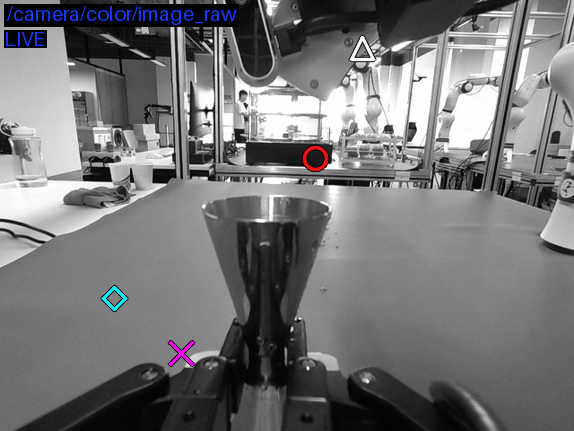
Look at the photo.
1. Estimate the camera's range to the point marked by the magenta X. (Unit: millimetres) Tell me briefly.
About 334 millimetres from the camera.
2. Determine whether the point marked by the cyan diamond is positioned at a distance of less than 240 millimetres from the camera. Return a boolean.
False
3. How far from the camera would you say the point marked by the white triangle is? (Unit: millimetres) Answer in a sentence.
I'd say 283 millimetres.
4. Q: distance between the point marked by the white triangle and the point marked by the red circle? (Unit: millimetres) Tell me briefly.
Estimated: 1690 millimetres.
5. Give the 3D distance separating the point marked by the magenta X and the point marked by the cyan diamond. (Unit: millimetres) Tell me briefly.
~156 millimetres
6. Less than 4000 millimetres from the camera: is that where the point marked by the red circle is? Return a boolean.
True
